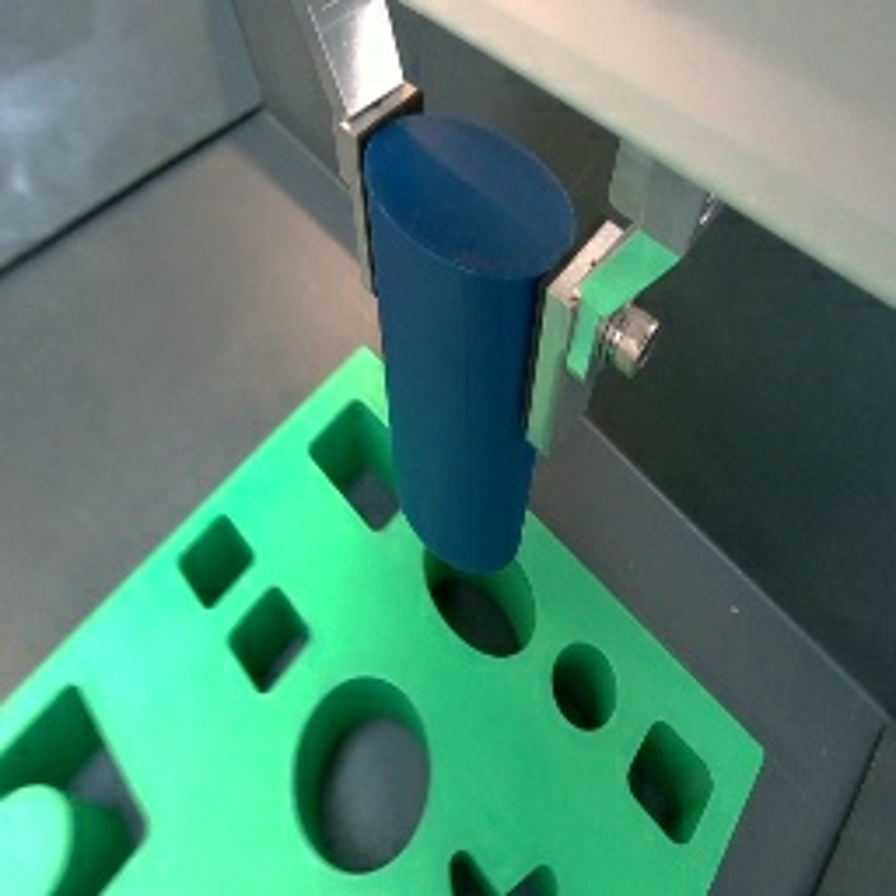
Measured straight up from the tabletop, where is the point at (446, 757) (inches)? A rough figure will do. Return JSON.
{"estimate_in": 2}
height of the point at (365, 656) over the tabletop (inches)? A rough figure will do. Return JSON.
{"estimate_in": 2}
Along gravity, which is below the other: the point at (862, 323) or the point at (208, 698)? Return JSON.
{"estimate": "point at (208, 698)"}
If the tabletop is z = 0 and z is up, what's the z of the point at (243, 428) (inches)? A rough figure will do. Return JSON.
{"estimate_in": 0}
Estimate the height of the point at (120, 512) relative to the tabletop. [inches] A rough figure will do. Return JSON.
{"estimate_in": 0}
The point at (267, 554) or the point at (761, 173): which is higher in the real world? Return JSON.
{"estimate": "point at (761, 173)"}
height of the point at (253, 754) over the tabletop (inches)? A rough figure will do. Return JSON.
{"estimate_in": 2}
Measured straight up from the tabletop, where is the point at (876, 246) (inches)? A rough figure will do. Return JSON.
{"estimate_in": 9}
